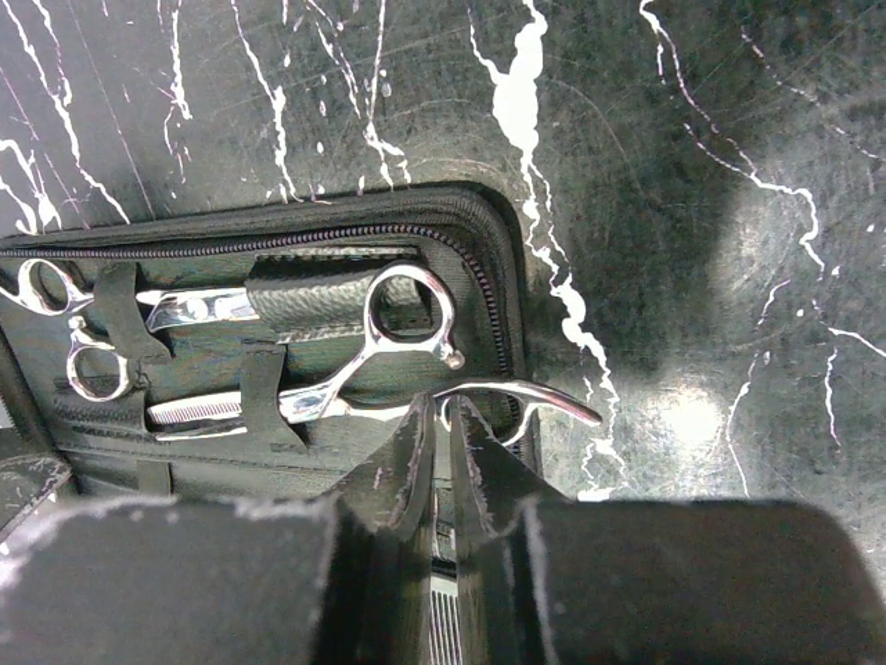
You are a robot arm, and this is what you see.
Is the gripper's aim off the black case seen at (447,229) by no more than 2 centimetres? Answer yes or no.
No.
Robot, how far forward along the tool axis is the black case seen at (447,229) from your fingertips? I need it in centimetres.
2.6 centimetres.
